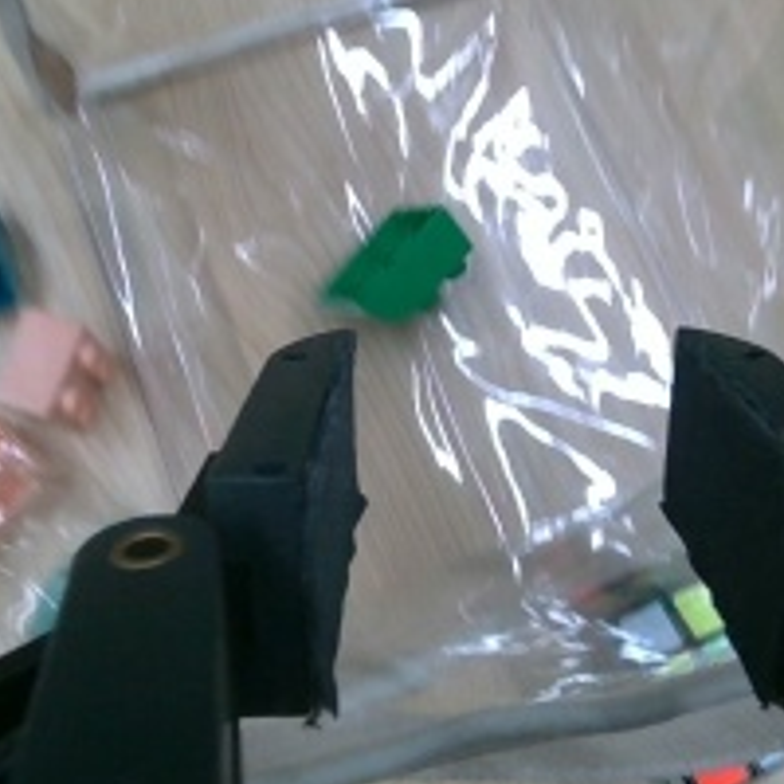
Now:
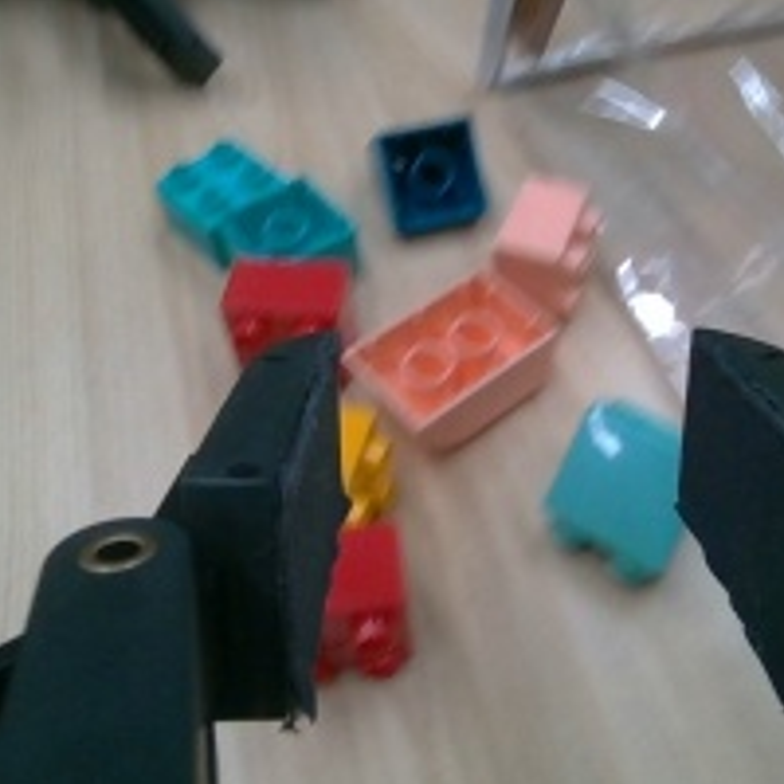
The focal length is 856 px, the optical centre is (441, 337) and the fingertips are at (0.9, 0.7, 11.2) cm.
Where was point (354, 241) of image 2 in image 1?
out of view
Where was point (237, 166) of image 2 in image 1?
out of view
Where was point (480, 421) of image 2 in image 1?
out of view
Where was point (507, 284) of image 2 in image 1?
[5, 427]
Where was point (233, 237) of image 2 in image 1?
out of view
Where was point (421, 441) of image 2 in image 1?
out of view
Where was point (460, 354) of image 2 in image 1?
out of view
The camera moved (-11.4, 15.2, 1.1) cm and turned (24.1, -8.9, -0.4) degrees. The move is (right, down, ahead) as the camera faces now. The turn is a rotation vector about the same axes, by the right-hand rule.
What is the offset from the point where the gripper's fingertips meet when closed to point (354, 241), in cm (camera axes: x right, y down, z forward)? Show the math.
Match in image 1: out of view, so can't triangulate
Estimated depth ≈ 25.4 cm
Right of the camera = (x - centre x) * depth / focal length = (354 - 441) * 25.4 / 856 = -2.6 cm
Down from the camera = (y - centre y) * depth / focal length = (241 - 337) * 25.4 / 856 = -2.8 cm
From the fingertips = (right, down, depth) - fingertips = (-2.6, -2.8, 25.4) - (0.9, 0.7, 11.2) = (-3.5, -3.5, 14.2) cm
Between the fingers? no
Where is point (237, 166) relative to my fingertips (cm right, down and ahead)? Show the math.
Match in image 1: out of view, so can't triangulate
Estimated depth ≈ 27.8 cm
Right of the camera = (x - centre x) * depth / focal length = (237 - 441) * 27.8 / 856 = -6.6 cm
Down from the camera = (y - centre y) * depth / focal length = (166 - 337) * 27.8 / 856 = -5.6 cm
From the fingertips = (right, down, depth) - fingertips = (-6.6, -5.6, 27.8) - (0.9, 0.7, 11.2) = (-7.5, -6.3, 16.6) cm
Between the fingers? no
